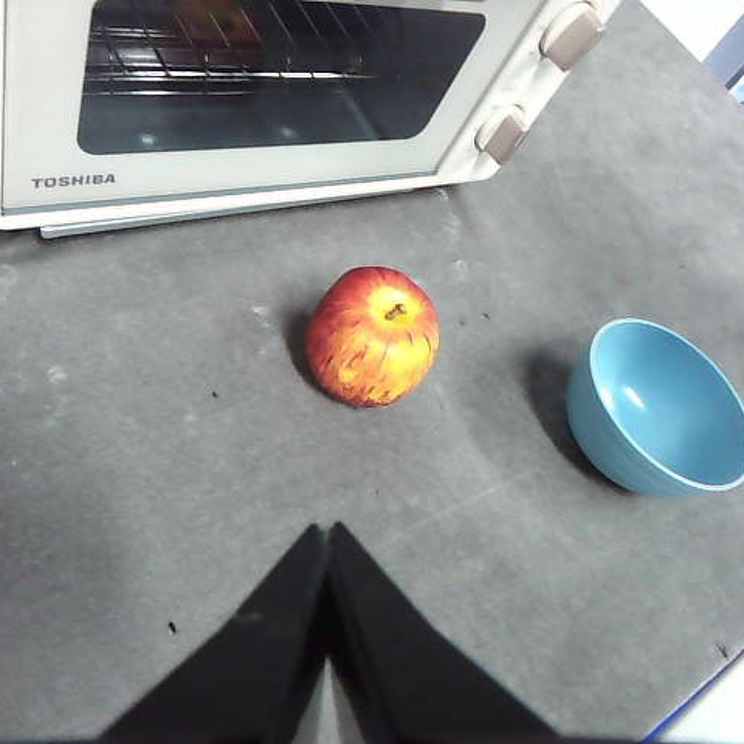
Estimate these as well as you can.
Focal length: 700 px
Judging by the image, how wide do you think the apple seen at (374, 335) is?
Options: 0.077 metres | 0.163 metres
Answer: 0.077 metres
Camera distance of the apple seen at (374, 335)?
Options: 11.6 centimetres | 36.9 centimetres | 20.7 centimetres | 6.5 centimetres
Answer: 36.9 centimetres
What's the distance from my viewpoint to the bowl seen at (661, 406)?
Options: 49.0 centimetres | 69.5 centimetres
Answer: 49.0 centimetres
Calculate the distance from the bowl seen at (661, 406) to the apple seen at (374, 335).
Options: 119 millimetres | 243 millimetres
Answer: 243 millimetres
